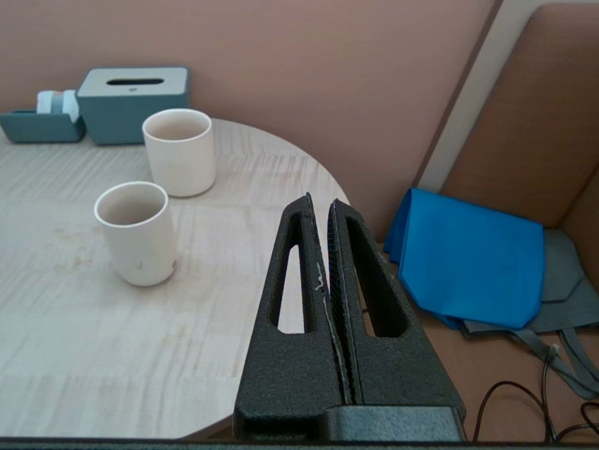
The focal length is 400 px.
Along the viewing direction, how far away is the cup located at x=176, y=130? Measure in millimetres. About 589mm.
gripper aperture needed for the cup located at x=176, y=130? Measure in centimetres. About 8.9cm.
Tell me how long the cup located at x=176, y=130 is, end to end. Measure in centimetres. About 12.8cm.
